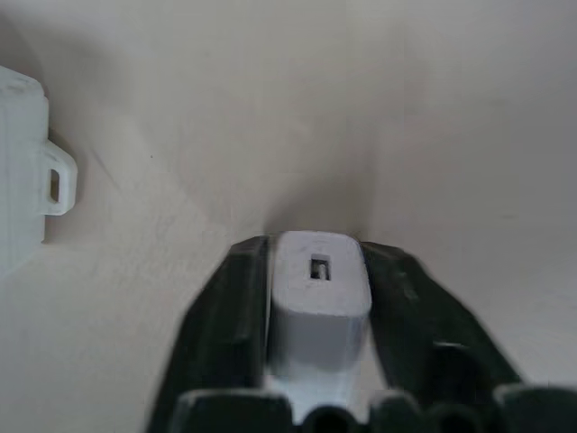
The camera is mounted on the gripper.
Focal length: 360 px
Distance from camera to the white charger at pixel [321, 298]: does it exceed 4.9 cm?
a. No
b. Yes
b
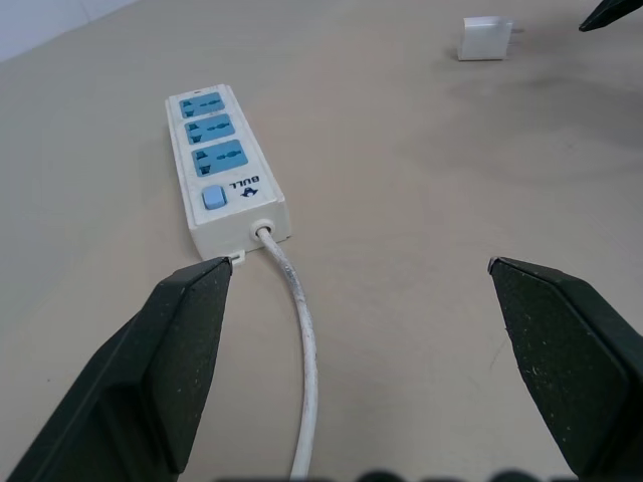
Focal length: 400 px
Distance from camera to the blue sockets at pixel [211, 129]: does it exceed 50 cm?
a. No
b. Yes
a
